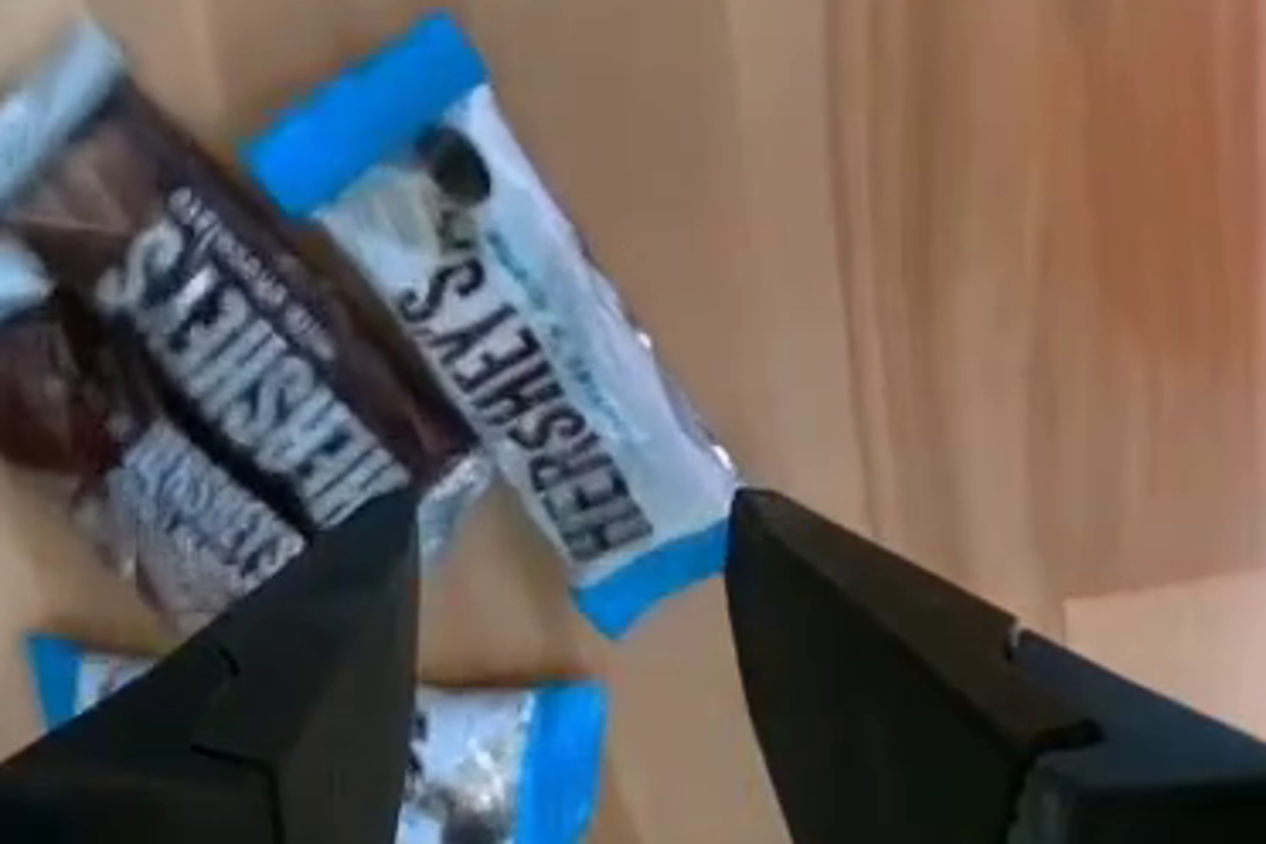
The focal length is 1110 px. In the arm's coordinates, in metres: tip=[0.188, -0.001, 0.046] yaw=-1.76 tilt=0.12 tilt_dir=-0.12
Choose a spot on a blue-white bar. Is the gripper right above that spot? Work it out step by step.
Blue-white bar: at (518, 379)
Spot straight below the gripper: (556, 378)
Gap right in the image: about -0.005 m
Gap up in the image: about 0.000 m
Image right, in the arm's axes = (cos(yaw), sin(yaw)) = (cos(-1.76), sin(-1.76)) = (-0.188, -0.982)
Image up, in the arm's axes = (-sin(yaw), cos(yaw)) = (0.982, -0.188)
Move = gap right * image right + gap up * image up = -0.005 * (-0.188, -0.982) + 0.000 * (0.982, -0.188) = (0.001, 0.005) m
New position = tip + move = (0.188, -0.001) + (0.001, 0.005) = (0.189, 0.004) m
Length of the move = sqrt(0.001^2 + 0.005^2) = 0.005 m
Lined up (within 0.02 m)? 0.005 < 0.02, so yes
